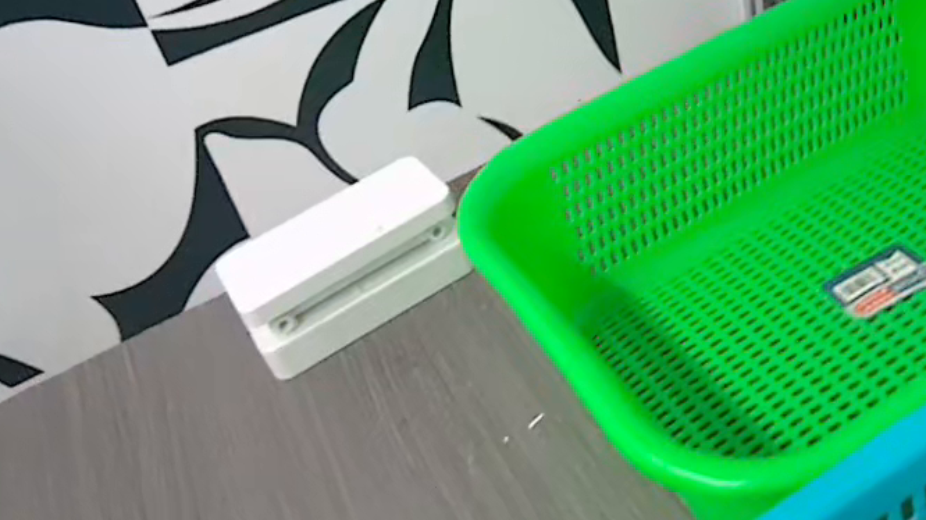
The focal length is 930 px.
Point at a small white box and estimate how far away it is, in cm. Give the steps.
Location: (321, 278)
Edge pixels: (317, 206), (384, 322)
Apparent size = sqrt((384 - 317)^2 + (322 - 206)^2) = 134 px
Actual size ≈ 7.7 cm
Depth = focal length * actual size / apparent size = 930 * 7.7 / 134 = 53.4 cm
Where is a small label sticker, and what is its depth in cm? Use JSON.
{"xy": [886, 278], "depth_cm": 49.6}
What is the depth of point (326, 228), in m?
0.557
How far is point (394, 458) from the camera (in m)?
0.487
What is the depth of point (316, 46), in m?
0.656
